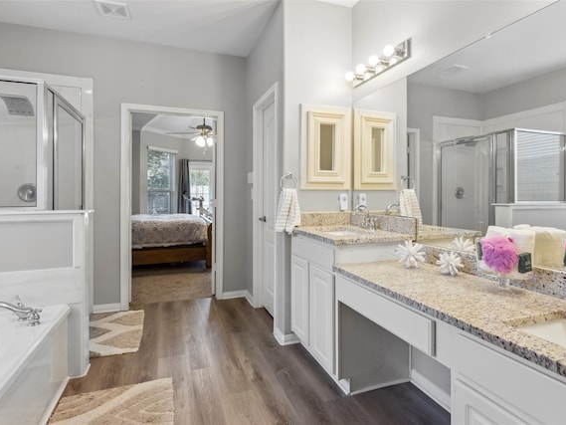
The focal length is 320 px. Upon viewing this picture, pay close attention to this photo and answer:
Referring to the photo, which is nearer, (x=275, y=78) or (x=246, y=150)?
(x=275, y=78)

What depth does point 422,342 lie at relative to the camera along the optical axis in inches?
46.6

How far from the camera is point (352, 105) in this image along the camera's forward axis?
8.89 ft

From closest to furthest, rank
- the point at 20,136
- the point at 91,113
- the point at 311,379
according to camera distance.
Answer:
1. the point at 311,379
2. the point at 20,136
3. the point at 91,113

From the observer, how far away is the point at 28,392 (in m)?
1.48

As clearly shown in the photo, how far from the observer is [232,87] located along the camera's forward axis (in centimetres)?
367

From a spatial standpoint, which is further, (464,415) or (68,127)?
(68,127)

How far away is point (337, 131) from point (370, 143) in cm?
31

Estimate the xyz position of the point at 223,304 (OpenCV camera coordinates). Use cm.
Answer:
(-65, 99, 348)

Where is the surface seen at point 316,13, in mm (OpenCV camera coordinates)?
(276, -1619, 2611)

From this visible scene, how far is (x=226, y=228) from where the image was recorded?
3657 millimetres

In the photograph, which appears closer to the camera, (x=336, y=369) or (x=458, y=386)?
(x=458, y=386)

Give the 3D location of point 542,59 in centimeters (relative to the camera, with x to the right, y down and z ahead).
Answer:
(108, -64, 134)

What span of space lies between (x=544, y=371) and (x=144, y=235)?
15.6ft

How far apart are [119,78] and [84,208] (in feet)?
4.54

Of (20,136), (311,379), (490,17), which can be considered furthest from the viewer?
(20,136)

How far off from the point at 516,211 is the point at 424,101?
0.90m

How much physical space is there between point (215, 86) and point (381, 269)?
285 cm

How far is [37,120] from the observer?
2400 millimetres

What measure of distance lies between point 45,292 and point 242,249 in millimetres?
1993

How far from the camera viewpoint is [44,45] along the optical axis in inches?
122

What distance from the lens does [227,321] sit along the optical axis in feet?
9.81

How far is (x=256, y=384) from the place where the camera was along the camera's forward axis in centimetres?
200
